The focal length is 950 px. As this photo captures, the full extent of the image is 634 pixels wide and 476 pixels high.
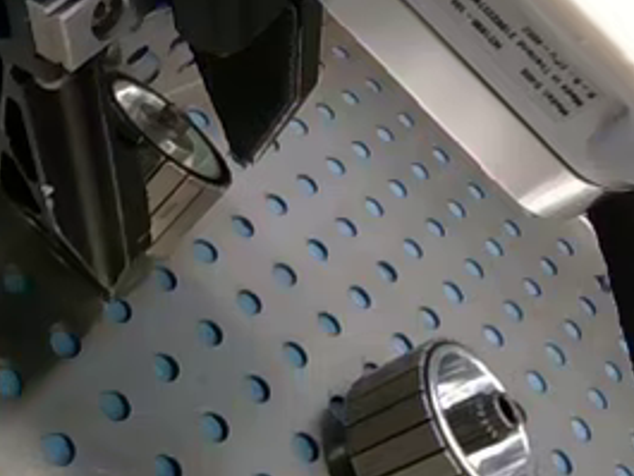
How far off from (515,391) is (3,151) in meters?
0.148

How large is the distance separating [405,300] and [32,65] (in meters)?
0.140

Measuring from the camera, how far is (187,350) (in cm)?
19.4

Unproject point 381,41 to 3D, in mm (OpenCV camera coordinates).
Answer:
(7, -22, 105)

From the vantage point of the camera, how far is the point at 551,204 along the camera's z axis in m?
0.107

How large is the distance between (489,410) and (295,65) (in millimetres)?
78

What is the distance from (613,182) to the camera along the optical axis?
0.100m

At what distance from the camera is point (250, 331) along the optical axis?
20.7 centimetres

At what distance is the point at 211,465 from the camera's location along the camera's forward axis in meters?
0.183

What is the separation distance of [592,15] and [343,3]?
1.24 inches

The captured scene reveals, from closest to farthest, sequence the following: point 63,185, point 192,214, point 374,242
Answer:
point 63,185
point 192,214
point 374,242

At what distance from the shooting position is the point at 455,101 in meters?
0.104

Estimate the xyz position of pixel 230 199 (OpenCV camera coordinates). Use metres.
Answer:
(-0.021, -0.009, 0.226)

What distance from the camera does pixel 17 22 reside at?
117 mm

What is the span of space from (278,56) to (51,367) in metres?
0.070

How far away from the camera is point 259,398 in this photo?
20.1 cm

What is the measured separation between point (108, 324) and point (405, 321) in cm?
8.1

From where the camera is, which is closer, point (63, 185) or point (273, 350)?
point (63, 185)

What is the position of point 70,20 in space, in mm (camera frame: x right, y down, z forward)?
(-31, -27, 114)

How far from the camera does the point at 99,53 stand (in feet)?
0.418

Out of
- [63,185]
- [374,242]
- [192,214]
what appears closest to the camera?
[63,185]
